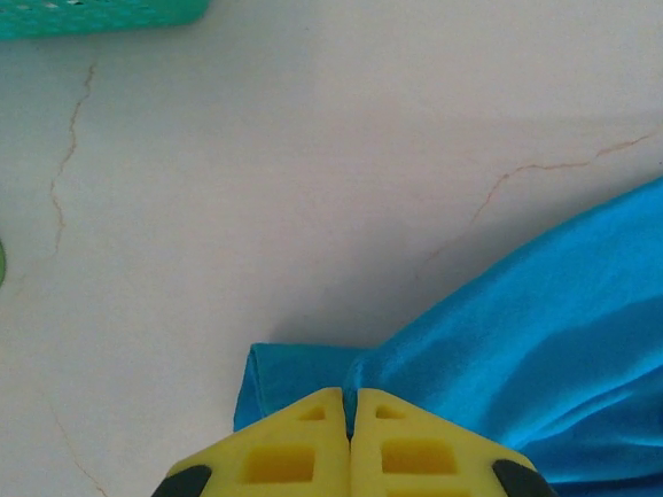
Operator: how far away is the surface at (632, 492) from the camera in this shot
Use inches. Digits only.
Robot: 8
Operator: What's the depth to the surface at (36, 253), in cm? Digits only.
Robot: 23
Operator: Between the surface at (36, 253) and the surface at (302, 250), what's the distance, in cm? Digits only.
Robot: 14
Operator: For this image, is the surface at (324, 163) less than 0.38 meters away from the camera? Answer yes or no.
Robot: yes
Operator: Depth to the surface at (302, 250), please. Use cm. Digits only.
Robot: 22
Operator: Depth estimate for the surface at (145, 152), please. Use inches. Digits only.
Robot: 9
